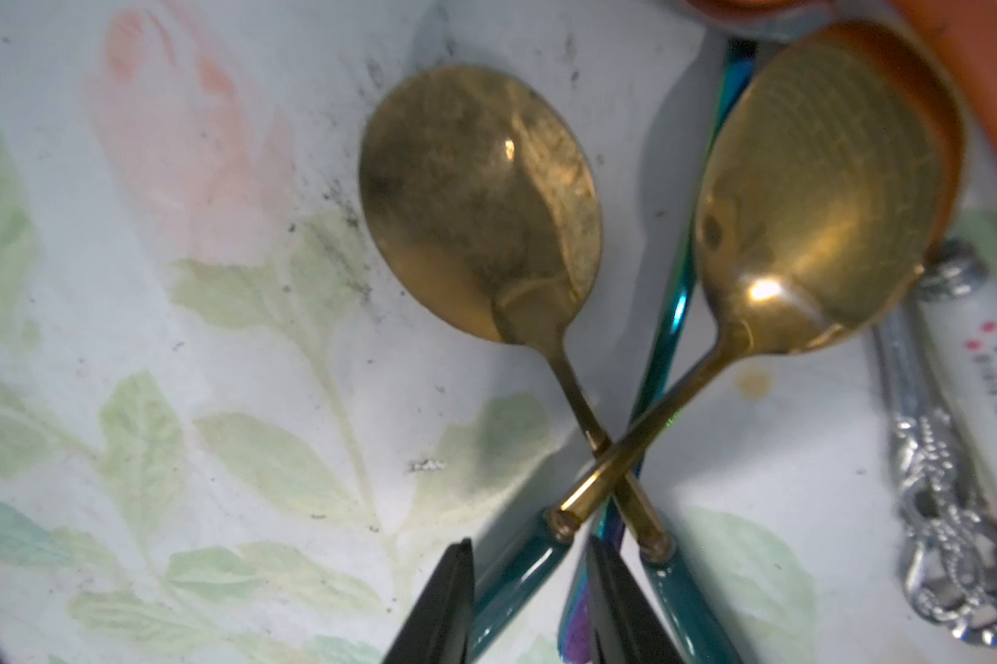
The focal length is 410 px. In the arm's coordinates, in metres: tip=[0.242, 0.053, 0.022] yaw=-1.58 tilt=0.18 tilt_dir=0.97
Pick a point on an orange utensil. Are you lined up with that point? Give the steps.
Orange utensil: at (956, 3)
Where the gripper would land: (521, 531)
Error right in the picture ≈ 0.055 m
Error up in the picture ≈ 0.099 m
Picture right, in the arm's axes = (cos(yaw), sin(yaw)) = (cos(-1.58), sin(-1.58)) = (-0.009, -1.000)
Picture up, in the arm's axes = (-sin(yaw), cos(yaw)) = (1.000, -0.009)
Move = error right * picture right + error up * picture up = 0.055 * (-0.009, -1.000) + 0.099 * (1.000, -0.009) = (0.099, -0.056) m
Goal = tip + move = (0.242, 0.053) + (0.099, -0.056) = (0.341, -0.003) m
Distance to move = sqrt(0.099^2 + (-0.056)^2) = 0.114 m
Lined up (within 0.02 m)? 0.114 >= 0.02, so no
